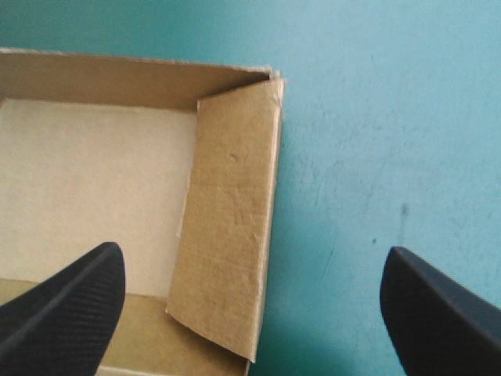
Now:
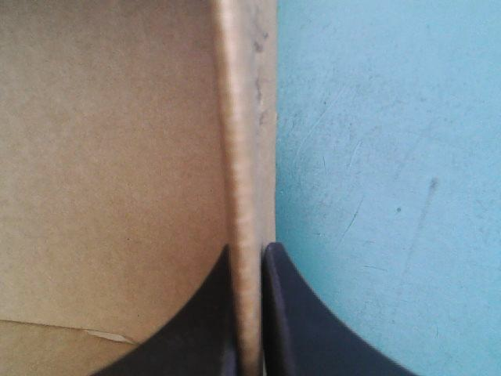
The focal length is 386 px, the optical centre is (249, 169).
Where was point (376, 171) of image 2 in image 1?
[345, 205]
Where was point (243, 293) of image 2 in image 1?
moved
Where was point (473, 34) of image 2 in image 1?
[417, 56]
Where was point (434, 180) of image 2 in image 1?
[404, 205]
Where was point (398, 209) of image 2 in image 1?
[374, 240]
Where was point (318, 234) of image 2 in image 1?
[299, 278]
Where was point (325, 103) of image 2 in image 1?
[285, 145]
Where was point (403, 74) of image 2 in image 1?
[355, 106]
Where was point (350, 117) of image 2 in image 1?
[311, 155]
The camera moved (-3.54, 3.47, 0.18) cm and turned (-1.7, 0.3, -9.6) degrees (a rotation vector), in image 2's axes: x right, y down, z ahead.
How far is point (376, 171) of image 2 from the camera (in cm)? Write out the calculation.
In image 1: (345, 205)
Lens distortion: small
With the camera's turn undone = (345, 205) rotated by (1.7, -0.3, 9.6) degrees = (336, 209)
Parallax in x = 336 - 376 = -40 px
Pixels from centre = 336 - 249 = 87 px
Depth = (focal length * move right - pixels from centre * move ahead) / parallax = (386 * (-3.54) - 87 * 0.18) / (-40) = (-1366.44 - 15.66) / (-40) = -1382.1 / (-40) = 34.6 cm
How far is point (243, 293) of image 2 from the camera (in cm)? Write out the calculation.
In image 1: it moved, so can't triangulate
Estimated depth: about 9.0 cm
